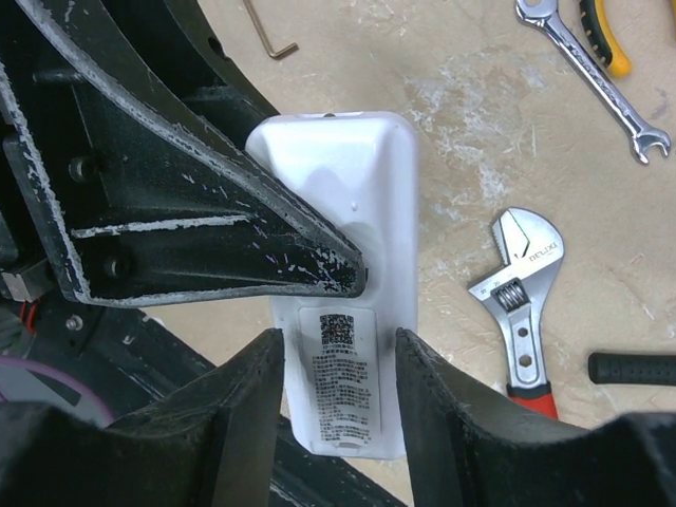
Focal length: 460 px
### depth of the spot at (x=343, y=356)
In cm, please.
14.9 cm.

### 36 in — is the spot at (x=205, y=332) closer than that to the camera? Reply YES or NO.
YES.

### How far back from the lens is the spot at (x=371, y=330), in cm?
14.2 cm.

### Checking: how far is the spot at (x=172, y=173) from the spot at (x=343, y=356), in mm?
76 mm.

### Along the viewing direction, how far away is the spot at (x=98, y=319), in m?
0.405 m.

